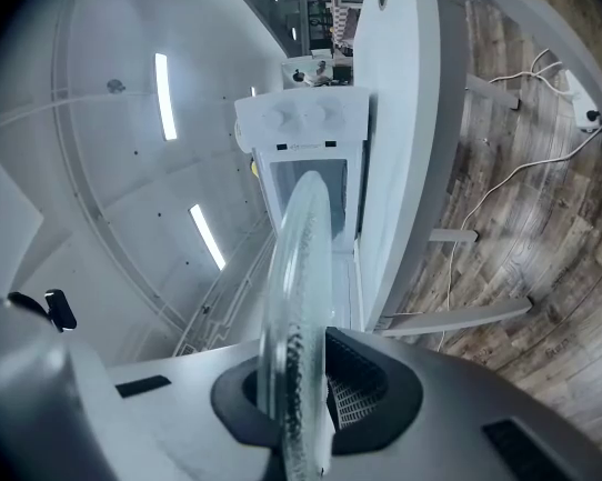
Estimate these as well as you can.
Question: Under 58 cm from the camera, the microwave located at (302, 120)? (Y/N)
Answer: Y

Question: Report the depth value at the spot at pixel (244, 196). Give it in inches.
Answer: 180 in, roughly.

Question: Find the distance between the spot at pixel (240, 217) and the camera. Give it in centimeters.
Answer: The spot at pixel (240, 217) sits about 442 cm away.

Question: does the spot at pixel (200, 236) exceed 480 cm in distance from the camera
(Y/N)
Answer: N

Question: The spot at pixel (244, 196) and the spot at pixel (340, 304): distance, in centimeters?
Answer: Around 470 cm.

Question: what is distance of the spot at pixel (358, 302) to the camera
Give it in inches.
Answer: About 16 in from the camera.

